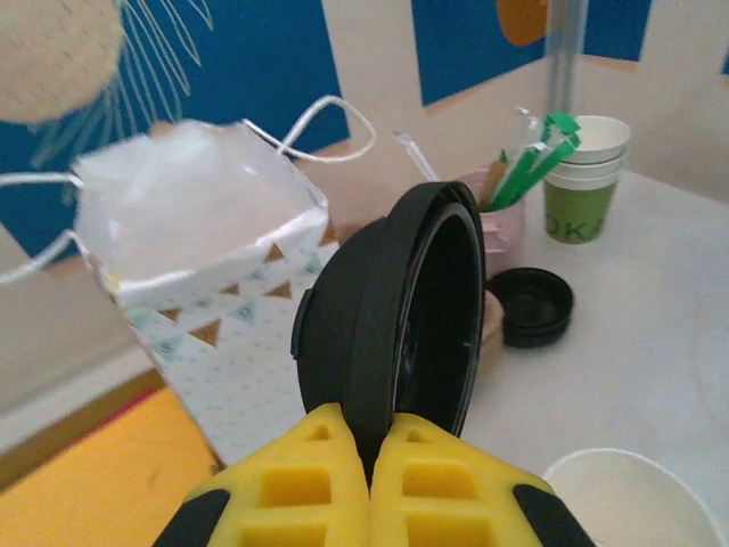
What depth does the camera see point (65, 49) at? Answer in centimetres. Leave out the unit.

42.4

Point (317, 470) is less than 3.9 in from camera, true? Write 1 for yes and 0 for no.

1

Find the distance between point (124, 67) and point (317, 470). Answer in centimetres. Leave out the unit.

51.4

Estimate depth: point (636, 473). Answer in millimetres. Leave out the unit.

256

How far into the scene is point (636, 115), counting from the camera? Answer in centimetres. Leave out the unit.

68.8

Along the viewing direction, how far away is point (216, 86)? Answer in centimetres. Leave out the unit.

50.9

